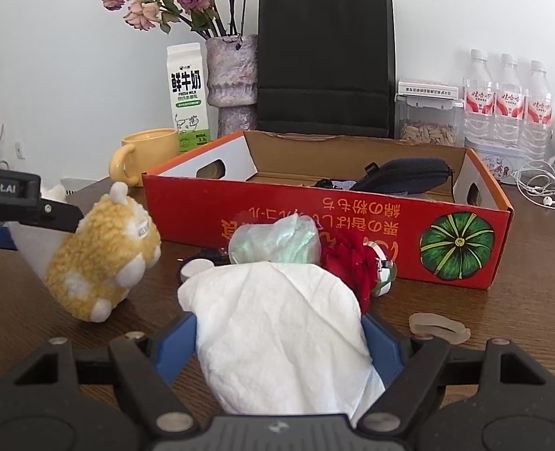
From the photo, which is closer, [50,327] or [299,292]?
[299,292]

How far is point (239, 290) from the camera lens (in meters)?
0.145

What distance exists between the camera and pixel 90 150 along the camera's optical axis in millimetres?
1086

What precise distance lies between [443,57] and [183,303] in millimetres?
660

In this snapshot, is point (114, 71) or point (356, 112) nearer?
point (356, 112)

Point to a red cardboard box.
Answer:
[327,235]

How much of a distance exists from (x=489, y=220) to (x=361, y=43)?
434 mm

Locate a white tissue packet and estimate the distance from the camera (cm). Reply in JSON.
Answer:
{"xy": [280, 329], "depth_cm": 13.1}

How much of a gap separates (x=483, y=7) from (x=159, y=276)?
27.73 inches

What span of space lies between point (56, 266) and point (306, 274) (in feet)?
0.568

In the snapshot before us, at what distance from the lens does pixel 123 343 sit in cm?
8.8

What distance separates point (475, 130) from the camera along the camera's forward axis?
555 mm

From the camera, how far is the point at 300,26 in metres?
0.568

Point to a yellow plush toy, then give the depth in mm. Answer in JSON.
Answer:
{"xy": [104, 254], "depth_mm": 203}

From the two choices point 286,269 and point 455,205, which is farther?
point 455,205

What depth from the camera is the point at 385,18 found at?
0.489m

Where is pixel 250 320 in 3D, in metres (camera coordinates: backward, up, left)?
(-0.134, -0.037, 0.011)

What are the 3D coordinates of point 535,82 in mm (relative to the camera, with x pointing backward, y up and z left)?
(-481, 268, -475)

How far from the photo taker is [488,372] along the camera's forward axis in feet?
0.219

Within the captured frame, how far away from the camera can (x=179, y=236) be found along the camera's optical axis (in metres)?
0.339
